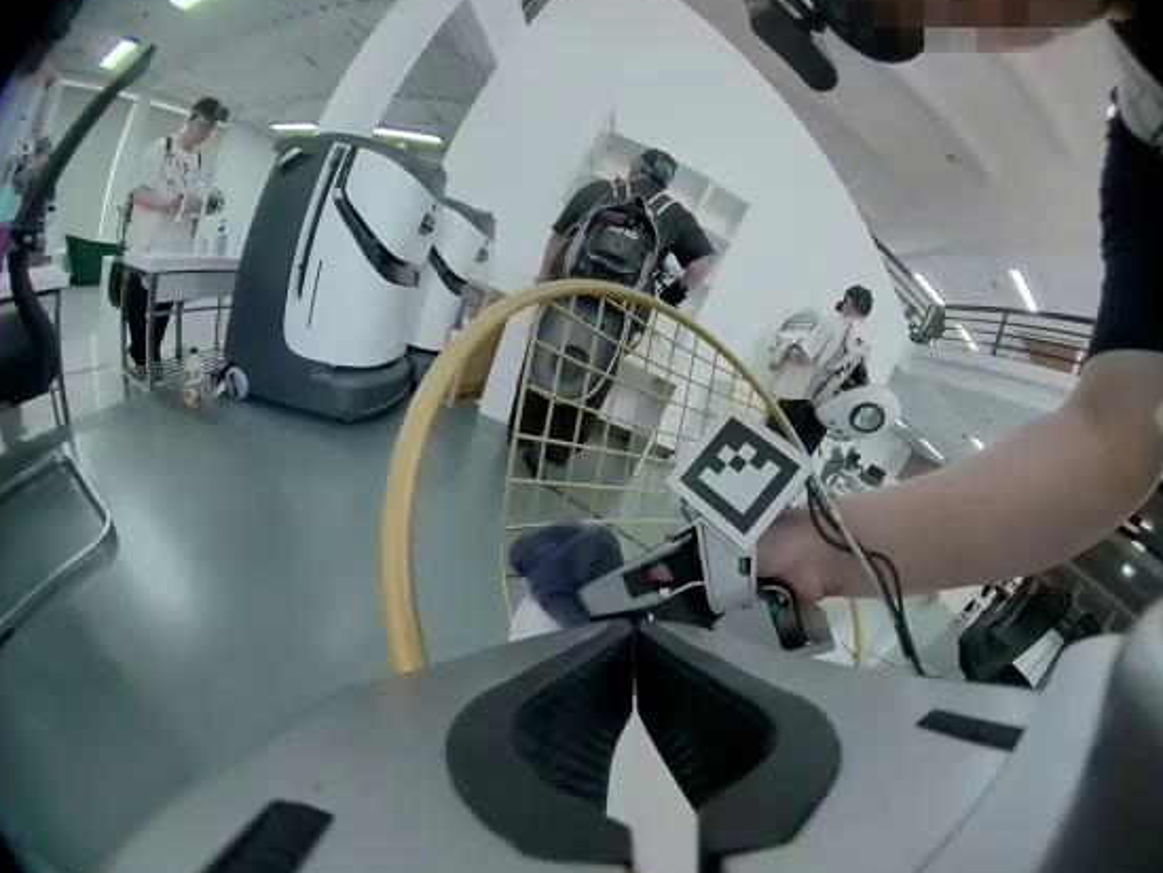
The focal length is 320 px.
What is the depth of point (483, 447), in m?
1.429
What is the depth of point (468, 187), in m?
1.593
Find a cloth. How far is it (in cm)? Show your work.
Location: (561, 559)
Opposite edges: (535, 597), (604, 529)
Size in pixels = √((604 − 535)² + (597 − 529)²) = 97 px
Real size ≈ 8.2 cm
Depth = focal length × real size ÷ size in pixels = 320 × 8.2 ÷ 97 = 27.1 cm
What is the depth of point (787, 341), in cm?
208.9
